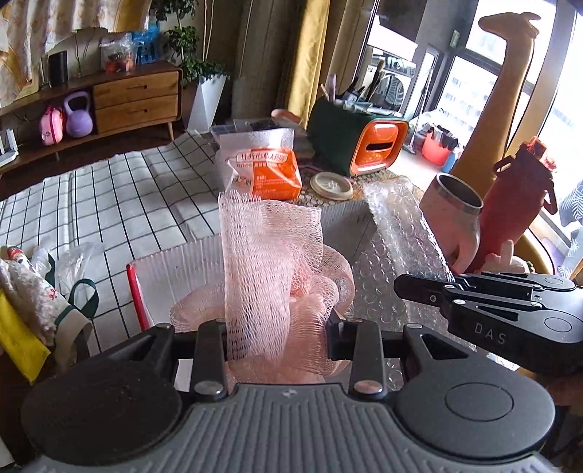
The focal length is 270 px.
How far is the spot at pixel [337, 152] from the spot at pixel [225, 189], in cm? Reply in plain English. The Euclidean distance from the spot at pixel [337, 152] to the spot at pixel [225, 189] measures 25 cm.
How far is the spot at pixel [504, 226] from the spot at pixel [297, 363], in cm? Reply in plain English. The Euclidean distance from the spot at pixel [504, 226] to the spot at pixel [297, 363] measures 44 cm.
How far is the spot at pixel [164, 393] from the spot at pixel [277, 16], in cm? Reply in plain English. The Euclidean distance from the spot at pixel [164, 393] to the spot at pixel [277, 16] measures 178 cm.
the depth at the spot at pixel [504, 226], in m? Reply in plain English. The spot at pixel [504, 226] has a depth from the camera of 0.35 m.
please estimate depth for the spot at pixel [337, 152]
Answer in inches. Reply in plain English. From where the picture was taken, the spot at pixel [337, 152] is about 20 in away.
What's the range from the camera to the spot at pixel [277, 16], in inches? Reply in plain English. The spot at pixel [277, 16] sits 47 in from the camera.
